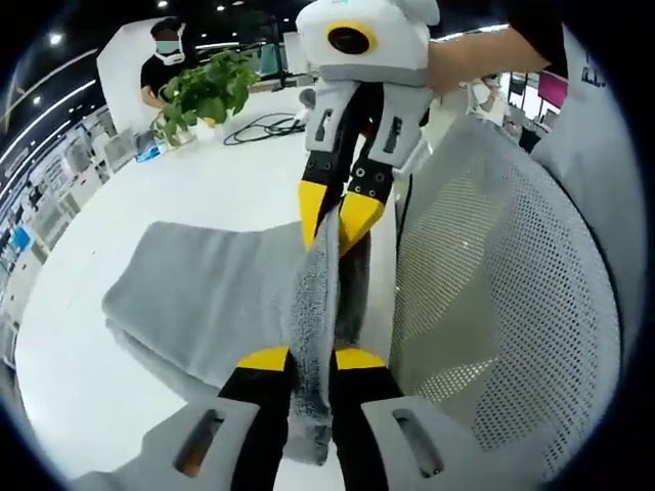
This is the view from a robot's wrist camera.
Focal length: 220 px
Q1. Find a potted plant. Give the pixel, then the depth in inches.
A1. (205, 91), 17.5in

Q2. Locate a white table with one point.
A2. (205, 189)

Q3. is there a grey towel here
A3. yes

